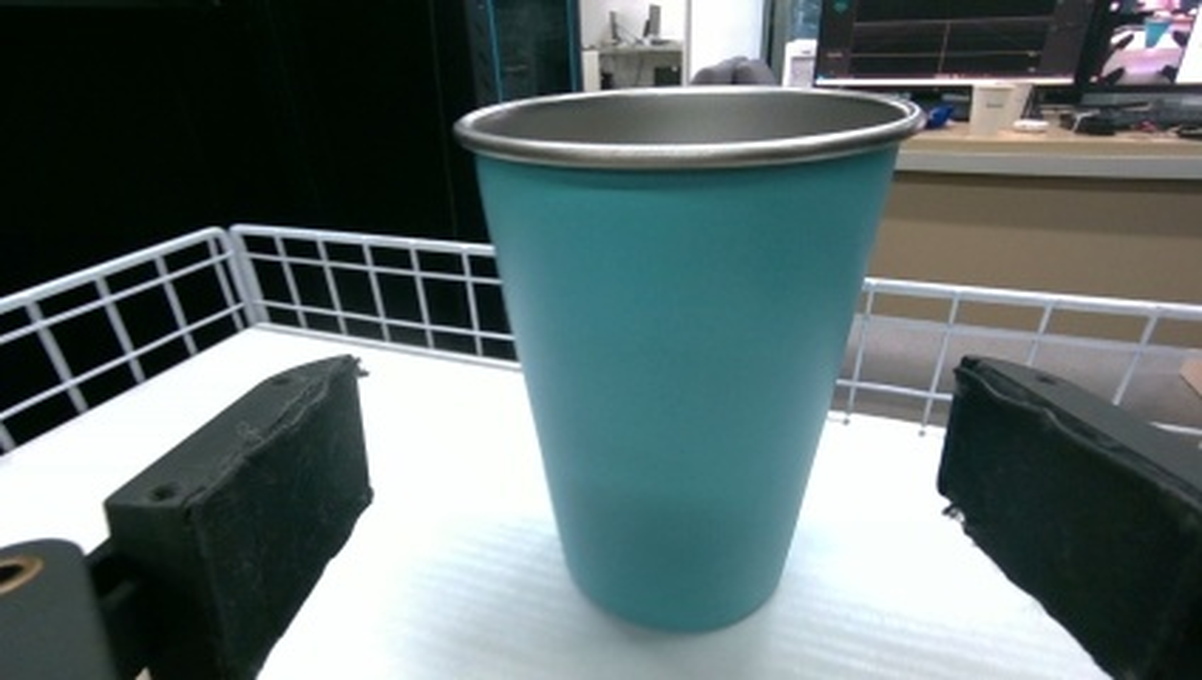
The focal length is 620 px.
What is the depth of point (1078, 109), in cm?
142.2
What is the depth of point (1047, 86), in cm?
150.2
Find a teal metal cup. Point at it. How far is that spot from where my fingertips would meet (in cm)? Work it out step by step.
Where the fingertips would meet: pixel (648, 375), depth ≈ 11.2 cm
Teal metal cup: pixel (681, 372), depth ≈ 10.3 cm
Ahead = object depth - fingertip depth = 10.3 - 11.2 = -0.9 cm
Right of the fingertips ≈ 0.5 cm
Down from the fingertips ≈ -0.1 cm
Distance = sqrt(ahead^2 + right^2 + down^2) = sqrt((-0.9)^2 + 0.5^2 + (-0.1)^2) = 1.0 cm
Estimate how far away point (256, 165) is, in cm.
127.0
